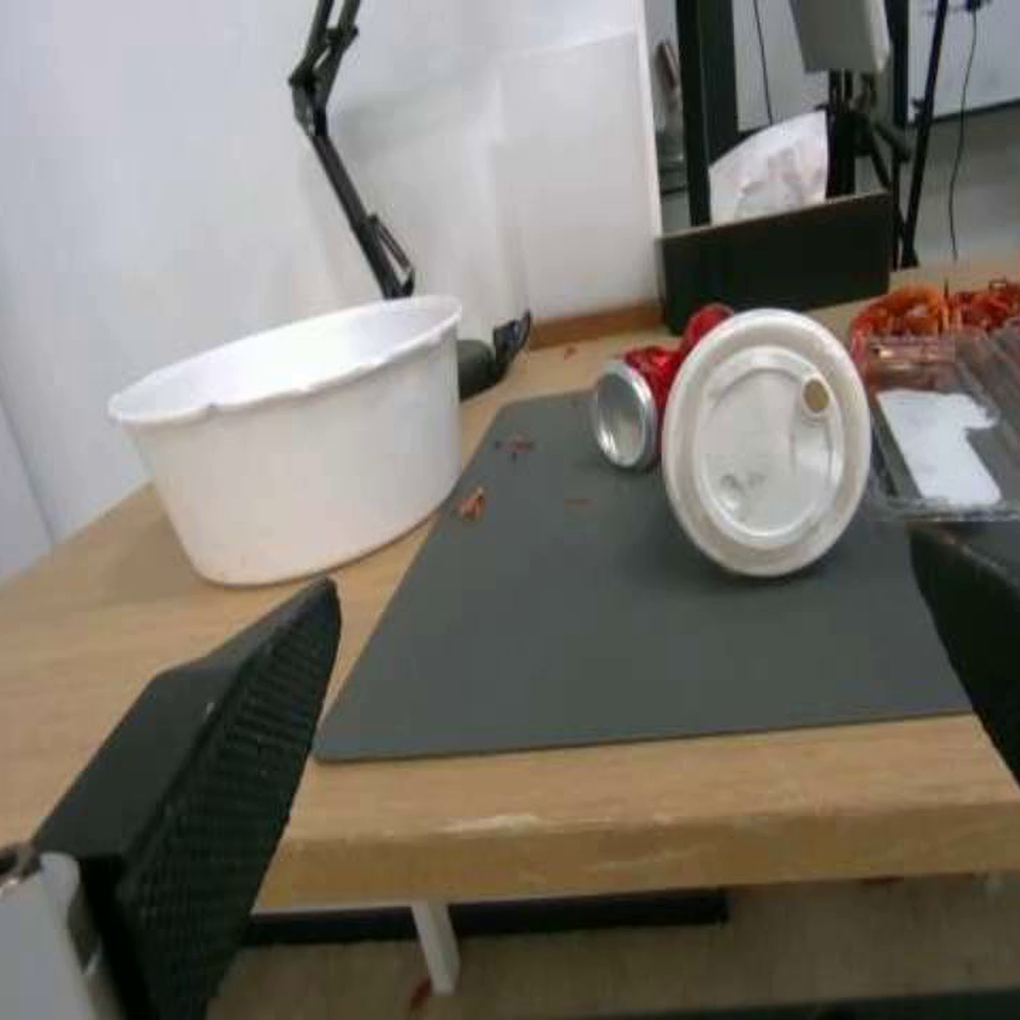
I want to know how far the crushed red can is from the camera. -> 42.5 centimeters
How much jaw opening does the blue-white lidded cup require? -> 9.0 centimeters
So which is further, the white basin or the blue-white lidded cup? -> The white basin
